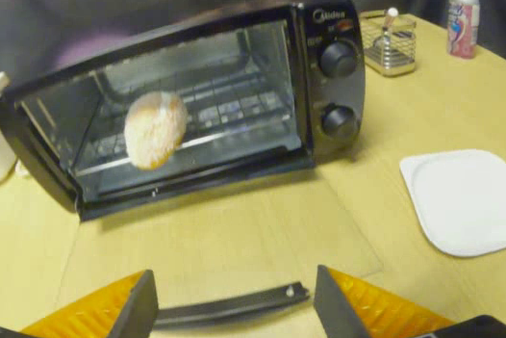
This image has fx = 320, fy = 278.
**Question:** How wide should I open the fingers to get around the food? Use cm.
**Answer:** 5.5 cm

